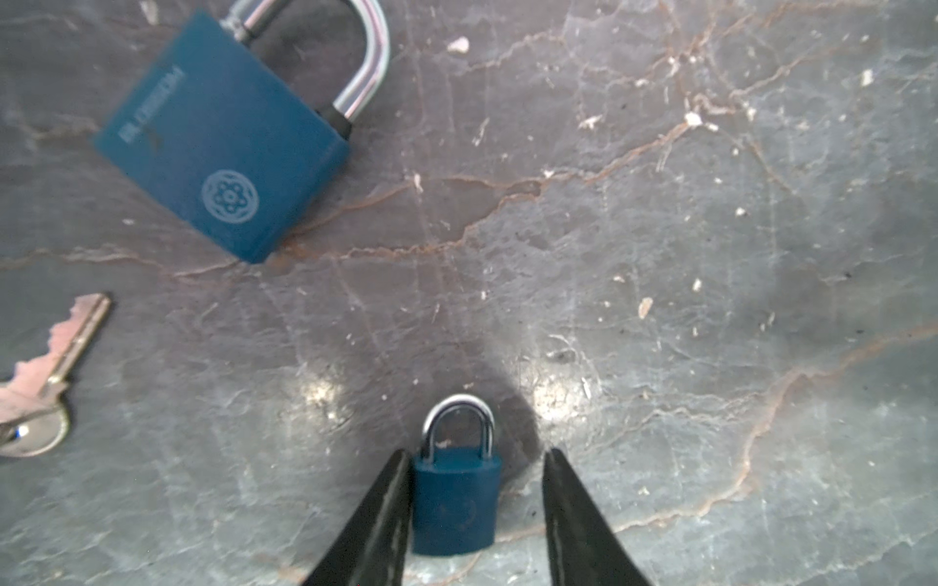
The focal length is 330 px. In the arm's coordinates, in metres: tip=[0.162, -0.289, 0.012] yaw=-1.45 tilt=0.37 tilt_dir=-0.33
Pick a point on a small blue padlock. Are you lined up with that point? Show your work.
Small blue padlock: at (455, 499)
Where the gripper would land: (472, 472)
Error right in the picture ≈ -0.006 m
Error up in the picture ≈ -0.002 m
Picture right, in the arm's axes = (cos(yaw), sin(yaw)) = (cos(-1.45), sin(-1.45)) = (0.121, -0.993)
Picture up, in the arm's axes = (-sin(yaw), cos(yaw)) = (0.993, 0.121)
Move = error right * picture right + error up * picture up = -0.006 * (0.121, -0.993) + (-0.002) * (0.993, 0.121) = (-0.003, 0.006) m
Target = tip + move = (0.162, -0.289) + (-0.003, 0.006) = (0.159, -0.283) m
Length of the move = sqrt((-0.003)^2 + 0.006^2) = 0.007 m
Lined up (within 0.02 m)? 0.007 < 0.02, so yes
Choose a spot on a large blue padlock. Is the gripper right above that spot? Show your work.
Large blue padlock: at (223, 147)
Where the gripper would land: (472, 472)
Error right in the picture ≈ -0.054 m
Error up in the picture ≈ 0.080 m
Picture right, in the arm's axes = (cos(yaw), sin(yaw)) = (cos(-1.45), sin(-1.45)) = (0.121, -0.993)
Picture up, in the arm's axes = (-sin(yaw), cos(yaw)) = (0.993, 0.121)
Move = error right * picture right + error up * picture up = -0.054 * (0.121, -0.993) + 0.080 * (0.993, 0.121) = (0.073, 0.063) m
Target = tip + move = (0.162, -0.289) + (0.073, 0.063) = (0.235, -0.226) m
Length of the move = sqrt(0.073^2 + 0.063^2) = 0.096 m
Lined up (within 0.02 m)? 0.096 >= 0.02, so no
